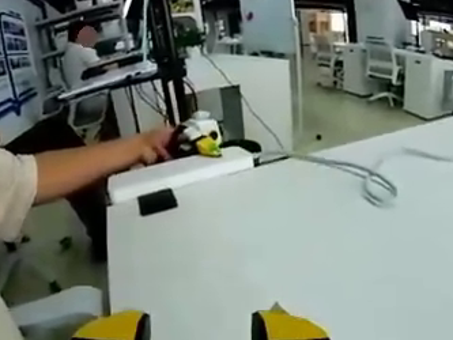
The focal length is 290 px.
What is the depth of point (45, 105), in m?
3.246
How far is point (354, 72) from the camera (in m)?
3.404
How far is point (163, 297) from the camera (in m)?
0.234
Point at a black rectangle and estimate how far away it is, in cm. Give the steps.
Pixel: (161, 200)
Endpoints: (138, 207), (175, 196)
Size in the image = √((175 − 138)² + (207 − 196)²) = 39 px
Physical size ≈ 5.0 cm
Depth = focal length × physical size ÷ size in the image = 290 × 5.0 ÷ 39 = 37.2 cm
